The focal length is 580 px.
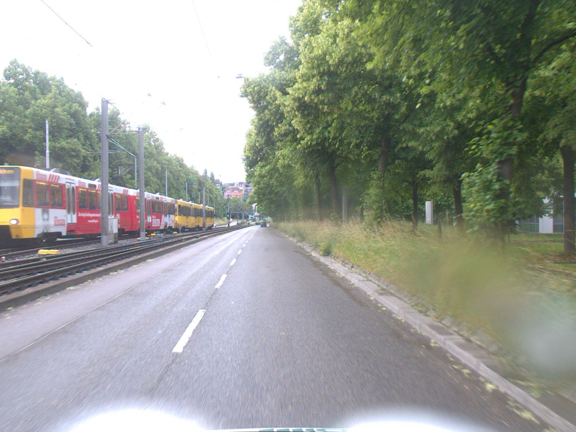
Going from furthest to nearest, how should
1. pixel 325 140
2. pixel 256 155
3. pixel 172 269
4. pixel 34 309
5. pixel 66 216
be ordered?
pixel 256 155 > pixel 66 216 > pixel 325 140 > pixel 172 269 > pixel 34 309

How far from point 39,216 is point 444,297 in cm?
2230

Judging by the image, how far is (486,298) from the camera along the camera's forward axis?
738 centimetres

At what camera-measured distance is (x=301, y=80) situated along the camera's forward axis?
1831cm

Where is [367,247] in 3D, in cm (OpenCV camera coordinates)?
(199, 77, 1472)

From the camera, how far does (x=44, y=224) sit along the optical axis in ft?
87.1

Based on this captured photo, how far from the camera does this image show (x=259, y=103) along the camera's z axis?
91.7 ft

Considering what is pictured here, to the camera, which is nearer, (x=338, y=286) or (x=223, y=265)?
(x=338, y=286)

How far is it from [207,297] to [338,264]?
282 inches

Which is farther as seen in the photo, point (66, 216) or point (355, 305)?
point (66, 216)

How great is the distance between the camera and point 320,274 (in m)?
15.5

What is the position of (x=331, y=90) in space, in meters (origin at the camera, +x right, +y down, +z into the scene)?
(1.32, -3.67, 17.82)

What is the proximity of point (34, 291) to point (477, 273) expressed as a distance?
754 cm

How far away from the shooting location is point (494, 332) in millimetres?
6374

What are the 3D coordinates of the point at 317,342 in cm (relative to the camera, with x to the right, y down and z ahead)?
(36, 147, 715)

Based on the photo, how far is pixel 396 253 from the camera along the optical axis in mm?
12847

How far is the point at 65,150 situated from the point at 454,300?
2429 inches

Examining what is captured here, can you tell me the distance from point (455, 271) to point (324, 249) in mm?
12633

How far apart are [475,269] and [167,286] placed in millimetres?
6763

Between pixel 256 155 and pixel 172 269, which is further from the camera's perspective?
pixel 256 155

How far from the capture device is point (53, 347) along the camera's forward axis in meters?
6.71

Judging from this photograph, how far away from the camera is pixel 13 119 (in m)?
60.6

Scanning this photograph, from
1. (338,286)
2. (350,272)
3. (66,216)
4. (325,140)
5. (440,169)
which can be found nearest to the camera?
(338,286)
